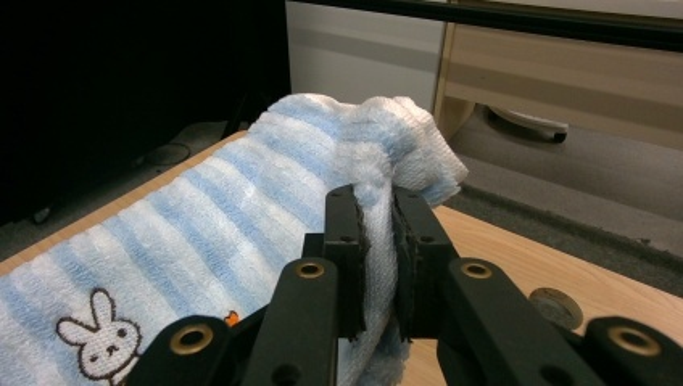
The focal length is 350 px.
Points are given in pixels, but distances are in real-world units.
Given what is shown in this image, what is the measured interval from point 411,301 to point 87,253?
0.105m

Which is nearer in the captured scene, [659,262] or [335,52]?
[659,262]

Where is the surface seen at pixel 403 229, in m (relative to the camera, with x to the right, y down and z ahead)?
(0.016, 0.009, 0.087)

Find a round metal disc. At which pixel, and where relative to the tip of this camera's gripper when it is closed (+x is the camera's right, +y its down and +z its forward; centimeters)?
[554,306], offset (20.9, 10.6, 24.0)

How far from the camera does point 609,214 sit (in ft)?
4.217

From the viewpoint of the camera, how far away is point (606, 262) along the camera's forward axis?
45.03 inches

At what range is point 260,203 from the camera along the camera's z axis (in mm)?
130

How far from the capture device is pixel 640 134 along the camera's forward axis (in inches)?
42.62

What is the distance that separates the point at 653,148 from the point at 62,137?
245.1 centimetres

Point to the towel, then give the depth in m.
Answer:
(242,209), 0.130 m

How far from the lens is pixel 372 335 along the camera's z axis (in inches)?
3.36

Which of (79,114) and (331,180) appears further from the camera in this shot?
(79,114)

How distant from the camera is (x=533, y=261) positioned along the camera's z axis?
397 mm

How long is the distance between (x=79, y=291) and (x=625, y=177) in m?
1.855

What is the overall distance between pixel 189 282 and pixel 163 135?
159.6cm

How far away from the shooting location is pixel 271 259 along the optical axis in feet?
0.369

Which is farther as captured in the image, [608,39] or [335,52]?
[335,52]

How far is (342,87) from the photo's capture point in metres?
1.576

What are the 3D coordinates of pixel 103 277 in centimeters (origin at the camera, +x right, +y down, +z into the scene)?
(-7.4, 2.6, 10.9)
